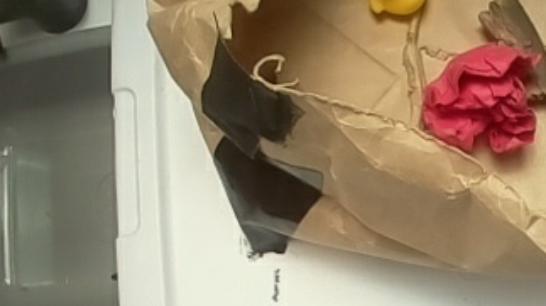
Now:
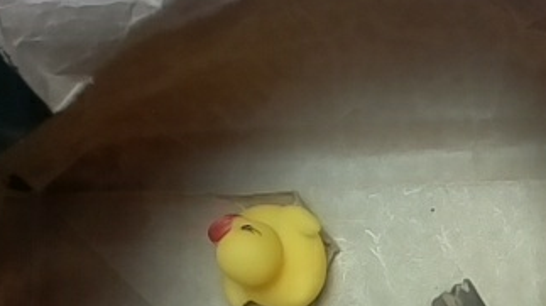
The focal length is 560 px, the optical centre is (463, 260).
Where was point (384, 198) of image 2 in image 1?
out of view
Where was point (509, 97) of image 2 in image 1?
out of view
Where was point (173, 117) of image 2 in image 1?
out of view
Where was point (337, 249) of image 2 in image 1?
out of view
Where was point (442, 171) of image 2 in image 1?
out of view
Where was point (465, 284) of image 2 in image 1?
out of view
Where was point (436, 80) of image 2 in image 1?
out of view
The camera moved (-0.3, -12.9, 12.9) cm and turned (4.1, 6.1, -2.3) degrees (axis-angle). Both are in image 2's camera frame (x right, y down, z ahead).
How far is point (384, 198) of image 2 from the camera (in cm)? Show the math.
Same point in image 1: out of view, so can't triangulate
Estimated depth ≈ 18.9 cm
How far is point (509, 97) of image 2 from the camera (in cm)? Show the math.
Same point in image 1: out of view, so can't triangulate
Estimated depth ≈ 18.6 cm
